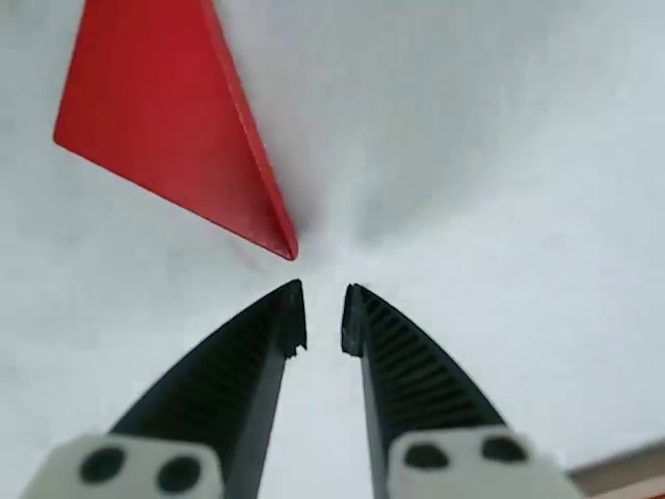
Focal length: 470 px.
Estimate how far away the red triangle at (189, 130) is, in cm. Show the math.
Real size ≈ 4.5 cm
Edges: (158, 194), (230, 50)
Size in the image = √((230 - 158)² + (194 - 50)²) = 161 px
Distance from the camera = focal length × real size / size in the image = 470 × 4.5 / 161 = 13.1 cm
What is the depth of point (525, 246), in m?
0.147
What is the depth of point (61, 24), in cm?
11.9
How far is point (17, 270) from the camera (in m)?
0.165
